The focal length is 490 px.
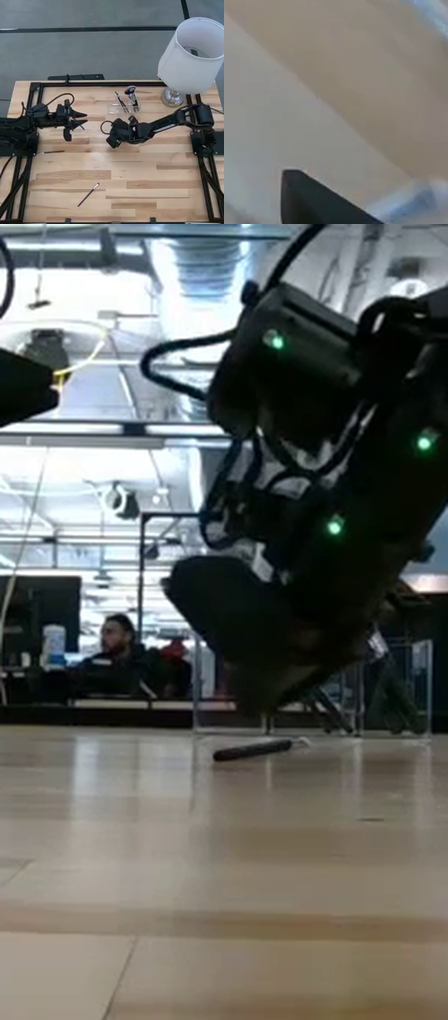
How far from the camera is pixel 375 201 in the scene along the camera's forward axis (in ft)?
0.473

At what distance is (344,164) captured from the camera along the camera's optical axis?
0.476 ft

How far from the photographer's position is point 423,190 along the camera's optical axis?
15.0 centimetres

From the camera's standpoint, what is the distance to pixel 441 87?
0.549 ft

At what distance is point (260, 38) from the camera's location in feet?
0.500

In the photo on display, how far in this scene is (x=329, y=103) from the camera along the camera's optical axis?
0.151 metres

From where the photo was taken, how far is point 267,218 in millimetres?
131

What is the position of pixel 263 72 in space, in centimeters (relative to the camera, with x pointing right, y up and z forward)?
(-2.2, 1.2, 14.8)

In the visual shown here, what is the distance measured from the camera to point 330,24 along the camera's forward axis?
0.163 m

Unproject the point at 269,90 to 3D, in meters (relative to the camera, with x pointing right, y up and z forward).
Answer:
(-0.020, 0.006, 0.146)

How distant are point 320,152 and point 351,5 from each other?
0.179ft

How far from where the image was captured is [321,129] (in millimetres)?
147

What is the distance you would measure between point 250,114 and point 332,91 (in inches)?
1.07

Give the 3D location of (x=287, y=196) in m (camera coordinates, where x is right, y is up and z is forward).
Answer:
(-0.010, -0.017, 0.099)

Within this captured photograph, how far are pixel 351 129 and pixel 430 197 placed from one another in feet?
0.095
